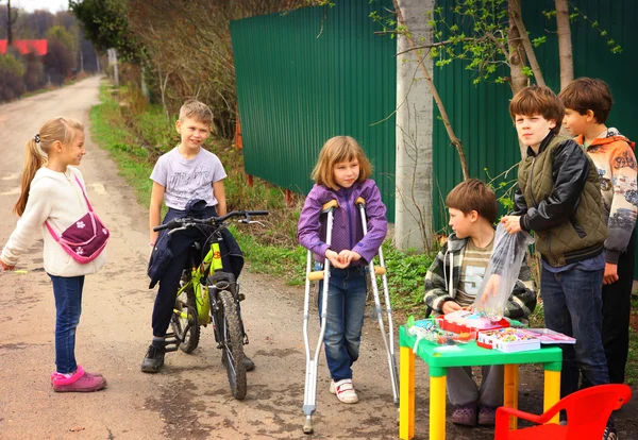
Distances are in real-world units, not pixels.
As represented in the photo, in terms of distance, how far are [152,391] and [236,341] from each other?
0.76 m

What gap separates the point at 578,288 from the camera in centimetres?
435

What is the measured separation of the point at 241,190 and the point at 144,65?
17929mm

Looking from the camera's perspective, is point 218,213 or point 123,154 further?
point 123,154

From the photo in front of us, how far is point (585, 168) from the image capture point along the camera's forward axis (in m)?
4.19

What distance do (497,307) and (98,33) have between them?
3142 cm

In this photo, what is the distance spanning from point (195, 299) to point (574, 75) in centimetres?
345

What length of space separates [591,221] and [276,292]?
425 centimetres

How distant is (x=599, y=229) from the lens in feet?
14.0

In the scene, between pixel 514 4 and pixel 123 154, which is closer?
pixel 514 4

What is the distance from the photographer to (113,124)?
2766 centimetres

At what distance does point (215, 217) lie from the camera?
5.70 metres

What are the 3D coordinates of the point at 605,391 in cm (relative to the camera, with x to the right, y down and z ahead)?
(122, 73, 362)

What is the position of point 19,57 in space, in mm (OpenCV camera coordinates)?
(-21029, -11392, 59812)

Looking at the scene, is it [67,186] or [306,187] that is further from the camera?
[306,187]

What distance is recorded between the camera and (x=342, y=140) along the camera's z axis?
200 inches

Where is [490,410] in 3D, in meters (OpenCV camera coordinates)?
(0.97, 1.07, 4.79)

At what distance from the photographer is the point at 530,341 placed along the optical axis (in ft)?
13.6

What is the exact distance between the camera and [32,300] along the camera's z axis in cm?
796

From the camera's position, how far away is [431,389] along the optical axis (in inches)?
164

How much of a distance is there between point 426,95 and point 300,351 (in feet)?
10.4

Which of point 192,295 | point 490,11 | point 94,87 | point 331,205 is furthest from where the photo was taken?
point 94,87

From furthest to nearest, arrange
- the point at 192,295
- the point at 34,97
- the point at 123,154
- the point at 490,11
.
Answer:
the point at 34,97 → the point at 123,154 → the point at 490,11 → the point at 192,295
